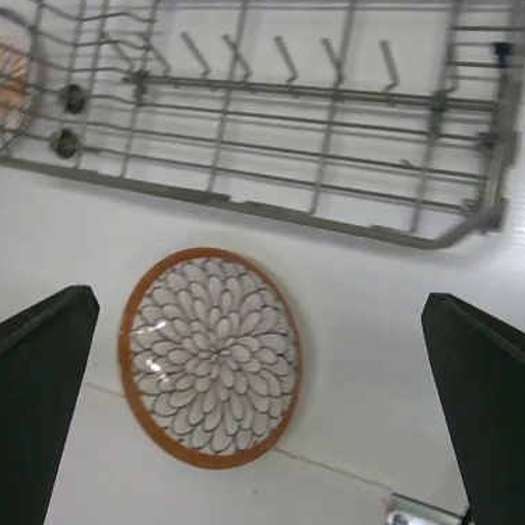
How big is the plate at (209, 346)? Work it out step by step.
Real size: about 21.2 cm
Edges: (210, 248), (210, 468)
Size in the image = 468 - 248 = 220 px
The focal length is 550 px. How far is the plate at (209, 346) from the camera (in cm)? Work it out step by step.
Distance = focal length * real size / size in the image = 550 * 21.2 / 220 = 53.0 cm
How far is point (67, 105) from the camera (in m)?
0.630
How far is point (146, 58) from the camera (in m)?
0.577
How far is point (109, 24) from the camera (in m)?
0.625
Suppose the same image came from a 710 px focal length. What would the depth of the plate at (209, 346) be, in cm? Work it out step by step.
Distance = focal length * real size / size in the image = 710 * 21.2 / 220 = 68.4 cm
